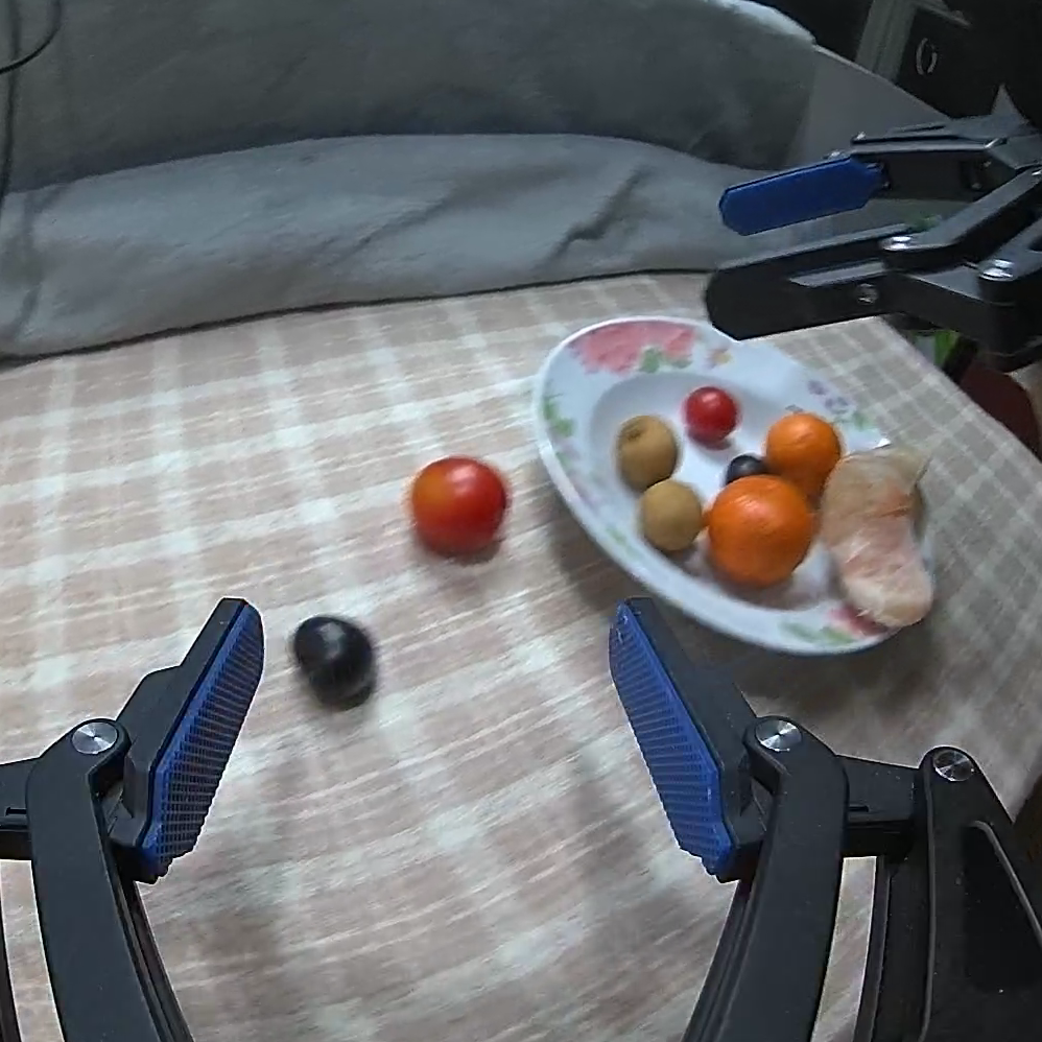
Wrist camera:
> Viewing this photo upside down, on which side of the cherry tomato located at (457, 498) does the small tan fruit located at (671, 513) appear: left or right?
left
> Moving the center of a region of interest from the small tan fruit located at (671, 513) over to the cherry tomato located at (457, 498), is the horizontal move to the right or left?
left
